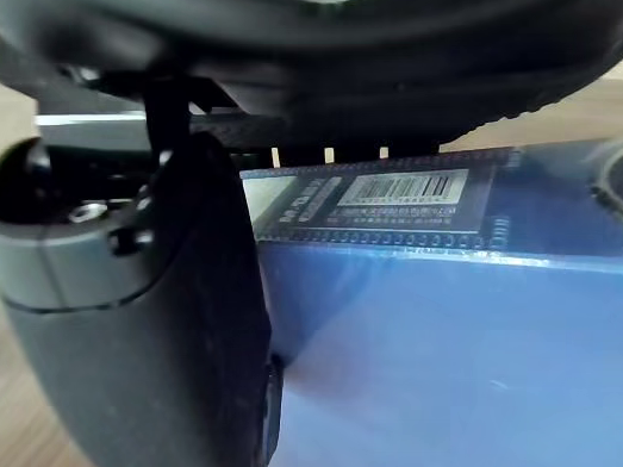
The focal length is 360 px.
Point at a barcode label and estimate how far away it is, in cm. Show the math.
Position in the image: (423, 187)
Edge pixels: (349, 188), (463, 186)
Span in the image = sqrt((463 - 349)^2 + (188 - 186)^2) = 114 px
Real span ≈ 2.6 cm
Distance from the camera = focal length * real span / span in the image = 360 * 2.6 / 114 = 8.2 cm
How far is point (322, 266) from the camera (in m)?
0.078
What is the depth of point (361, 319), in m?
0.083
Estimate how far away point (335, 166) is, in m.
0.101
